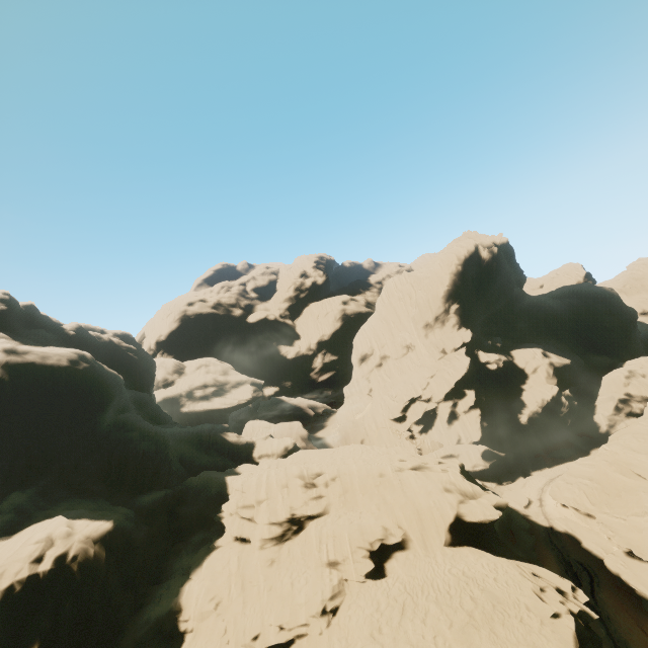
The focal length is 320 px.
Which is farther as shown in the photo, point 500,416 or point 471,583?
point 500,416

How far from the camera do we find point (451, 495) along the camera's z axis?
23.7m

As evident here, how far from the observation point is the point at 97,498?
2873cm

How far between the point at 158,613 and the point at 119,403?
2805 cm

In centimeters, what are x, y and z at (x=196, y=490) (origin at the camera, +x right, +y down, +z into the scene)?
(-1315, 1724, 3353)

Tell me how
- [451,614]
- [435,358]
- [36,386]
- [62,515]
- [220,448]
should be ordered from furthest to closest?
[435,358], [220,448], [36,386], [62,515], [451,614]

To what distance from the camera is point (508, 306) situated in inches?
2911

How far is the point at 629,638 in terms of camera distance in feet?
90.5

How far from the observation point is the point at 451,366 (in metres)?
62.1

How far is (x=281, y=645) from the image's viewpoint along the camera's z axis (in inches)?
695

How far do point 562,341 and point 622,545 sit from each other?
4808 centimetres

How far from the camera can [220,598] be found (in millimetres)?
21234

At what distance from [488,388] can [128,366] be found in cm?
6493

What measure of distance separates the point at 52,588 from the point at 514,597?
25.5 m

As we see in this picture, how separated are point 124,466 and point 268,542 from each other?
19.1 meters

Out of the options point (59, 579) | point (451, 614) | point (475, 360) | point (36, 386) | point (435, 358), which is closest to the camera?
point (451, 614)

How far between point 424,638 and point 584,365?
2678 inches

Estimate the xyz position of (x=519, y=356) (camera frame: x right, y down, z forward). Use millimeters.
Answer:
(37585, 6313, 62156)

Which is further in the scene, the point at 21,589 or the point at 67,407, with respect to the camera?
the point at 67,407

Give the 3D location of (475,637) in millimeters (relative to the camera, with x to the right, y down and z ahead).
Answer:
(6829, 14138, 14617)

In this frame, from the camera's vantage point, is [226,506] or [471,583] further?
[226,506]

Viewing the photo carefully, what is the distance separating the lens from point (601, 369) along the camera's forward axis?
209 feet

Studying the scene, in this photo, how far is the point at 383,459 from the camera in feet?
107
